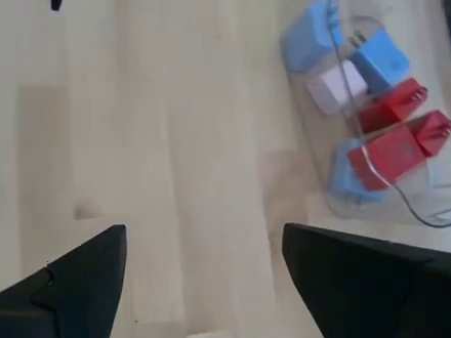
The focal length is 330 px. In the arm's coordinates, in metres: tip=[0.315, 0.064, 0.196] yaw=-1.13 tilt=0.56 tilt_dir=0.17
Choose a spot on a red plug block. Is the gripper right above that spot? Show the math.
Red plug block: at (399, 102)
Spot straight below the gripper: (151, 240)
Gap right in the image ≈ 0.235 m
Gap up in the image ≈ 0.135 m
Image right, in the arm's axes = (cos(yaw), sin(yaw)) = (cos(-1.13), sin(-1.13)) = (0.427, -0.904)
Image up, in the arm's axes = (-sin(yaw), cos(yaw)) = (0.904, 0.427)
Move = gap right · image right + gap up · image up = 0.235 · (0.427, -0.904) + 0.135 · (0.904, 0.427) = (0.222, -0.155) m
New position = tip + move = (0.315, 0.064) + (0.222, -0.155) = (0.537, -0.091) m
Length of the move = √(0.222² + (-0.155)²) = 0.271 m
Lined up (within 0.02 m)? 0.271 ≥ 0.02, so no
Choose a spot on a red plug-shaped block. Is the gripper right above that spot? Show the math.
Red plug-shaped block: at (433, 127)
Spot straight below the gripper: (151, 240)
Gap right in the image ≈ 0.270 m
Gap up in the image ≈ 0.111 m
Image right, in the arm's axes = (cos(yaw), sin(yaw)) = (cos(-1.13), sin(-1.13)) = (0.427, -0.904)
Image up, in the arm's axes = (-sin(yaw), cos(yaw)) = (0.904, 0.427)
Move = gap right · image right + gap up · image up = 0.270 · (0.427, -0.904) + 0.111 · (0.904, 0.427) = (0.216, -0.197) m
New position = tip + move = (0.315, 0.064) + (0.216, -0.197) = (0.531, -0.133) m
Length of the move = √(0.216² + (-0.197)²) = 0.292 m
Lined up (within 0.02 m)? 0.292 ≥ 0.02, so no
